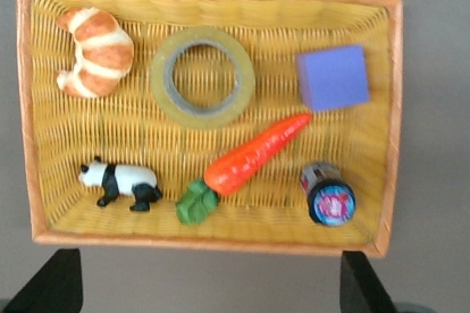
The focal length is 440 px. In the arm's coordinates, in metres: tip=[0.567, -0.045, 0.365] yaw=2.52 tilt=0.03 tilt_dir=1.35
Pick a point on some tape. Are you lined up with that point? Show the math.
Tape: at (191, 116)
Where the gripper would land: (227, 127)
Error right in the picture ≈ -0.037 m
Error up in the picture ≈ 0.021 m
Picture right, in the arm's axes = (cos(yaw), sin(yaw)) = (cos(2.52), sin(2.52)) = (-0.813, 0.582)
Picture up, in the arm's axes = (-sin(yaw), cos(yaw)) = (-0.582, -0.813)
Move = error right × picture right + error up × picture up = -0.037 × (-0.813, 0.582) + 0.021 × (-0.582, -0.813) = (0.018, -0.039) m
Goal = tip + move = (0.567, -0.045) + (0.018, -0.039) = (0.585, -0.084) m
Distance to move = √(0.018² + (-0.039)²) = 0.043 m
Lined up (within 0.02 m)? 0.043 ≥ 0.02, so no
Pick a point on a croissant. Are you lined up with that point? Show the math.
Croissant: at (105, 48)
Where the gripper would land: (227, 127)
Error right in the picture ≈ -0.125 m
Error up in the picture ≈ 0.096 m
Picture right, in the arm's axes = (cos(yaw), sin(yaw)) = (cos(2.52), sin(2.52)) = (-0.813, 0.582)
Picture up, in the arm's axes = (-sin(yaw), cos(yaw)) = (-0.582, -0.813)
Move = error right × picture right + error up × picture up = -0.125 × (-0.813, 0.582) + 0.096 × (-0.582, -0.813) = (0.046, -0.151) m
Goal = tip + move = (0.567, -0.045) + (0.046, -0.151) = (0.613, -0.196) m
Distance to move = √(0.046² + (-0.151)²) = 0.158 m
Lined up (within 0.02 m)? 0.158 ≥ 0.02, so no
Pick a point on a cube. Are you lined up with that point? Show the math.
Cube: at (332, 74)
Where the gripper would land: (227, 127)
Error right in the picture ≈ 0.112 m
Error up in the picture ≈ 0.064 m
Picture right, in the arm's axes = (cos(yaw), sin(yaw)) = (cos(2.52), sin(2.52)) = (-0.813, 0.582)
Picture up, in the arm's axes = (-sin(yaw), cos(yaw)) = (-0.582, -0.813)
Move = error right × picture right + error up × picture up = 0.112 × (-0.813, 0.582) + 0.064 × (-0.582, -0.813) = (-0.128, 0.013) m
Goal = tip + move = (0.567, -0.045) + (-0.128, 0.013) = (0.439, -0.032) m
Distance to move = √((-0.128)² + 0.013²) = 0.129 m
Lined up (within 0.02 m)? 0.129 ≥ 0.02, so no
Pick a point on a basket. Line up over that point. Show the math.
Basket: at (123, 127)
Where the gripper would land: (227, 127)
Error right in the picture ≈ -0.123 m
Error up in the picture ≈ 0.004 m
Picture right, in the arm's axes = (cos(yaw), sin(yaw)) = (cos(2.52), sin(2.52)) = (-0.813, 0.582)
Picture up, in the arm's axes = (-sin(yaw), cos(yaw)) = (-0.582, -0.813)
Move = error right × picture right + error up × picture up = -0.123 × (-0.813, 0.582) + 0.004 × (-0.582, -0.813) = (0.098, -0.075) m
Goal = tip + move = (0.567, -0.045) + (0.098, -0.075) = (0.665, -0.120) m
Distance to move = √(0.098² + (-0.075)²) = 0.123 m
Lined up to begin with (within 0.02 m)? 0.123 ≥ 0.02, so no
